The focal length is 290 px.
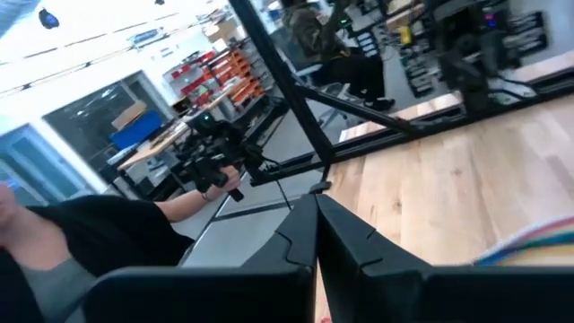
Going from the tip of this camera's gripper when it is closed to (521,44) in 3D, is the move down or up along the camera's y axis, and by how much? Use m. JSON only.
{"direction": "up", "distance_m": 0.179}

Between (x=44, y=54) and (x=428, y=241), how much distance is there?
4861mm

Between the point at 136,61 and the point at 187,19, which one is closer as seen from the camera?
the point at 136,61

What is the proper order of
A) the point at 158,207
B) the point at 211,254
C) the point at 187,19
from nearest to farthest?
the point at 158,207 < the point at 211,254 < the point at 187,19

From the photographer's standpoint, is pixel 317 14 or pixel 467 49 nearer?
pixel 467 49

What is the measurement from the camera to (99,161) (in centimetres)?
384.9

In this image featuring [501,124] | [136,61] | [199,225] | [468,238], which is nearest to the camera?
[468,238]

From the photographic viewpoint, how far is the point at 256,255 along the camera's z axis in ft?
0.210

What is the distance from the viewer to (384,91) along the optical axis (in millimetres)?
2463

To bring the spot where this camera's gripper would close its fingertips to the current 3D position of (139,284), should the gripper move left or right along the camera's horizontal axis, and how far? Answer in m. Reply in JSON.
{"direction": "left", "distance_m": 0.028}

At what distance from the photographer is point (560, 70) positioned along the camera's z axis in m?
0.569

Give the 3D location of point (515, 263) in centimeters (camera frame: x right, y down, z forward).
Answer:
(27.3, 12.4, 34.4)

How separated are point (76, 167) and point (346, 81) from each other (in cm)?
347.4

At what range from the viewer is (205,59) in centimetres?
460.0

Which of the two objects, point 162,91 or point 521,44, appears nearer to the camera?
point 521,44

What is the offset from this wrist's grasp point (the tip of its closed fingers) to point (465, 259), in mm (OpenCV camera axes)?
(226, 113, 271)

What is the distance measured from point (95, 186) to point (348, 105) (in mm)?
4111

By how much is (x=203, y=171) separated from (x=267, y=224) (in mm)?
1544

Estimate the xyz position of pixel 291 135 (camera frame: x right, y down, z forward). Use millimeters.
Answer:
(61, -300, 3570)

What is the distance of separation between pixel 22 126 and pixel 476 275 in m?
4.646

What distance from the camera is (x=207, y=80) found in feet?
15.012

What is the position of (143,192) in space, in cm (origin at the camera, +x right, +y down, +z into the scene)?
(-167.2, 38.7, 342.1)

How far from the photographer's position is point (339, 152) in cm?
77.5

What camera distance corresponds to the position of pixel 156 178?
363.3 cm

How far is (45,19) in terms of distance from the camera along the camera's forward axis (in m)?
3.666

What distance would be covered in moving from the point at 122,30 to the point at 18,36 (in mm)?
1189

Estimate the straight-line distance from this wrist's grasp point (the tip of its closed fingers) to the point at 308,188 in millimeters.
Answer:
630
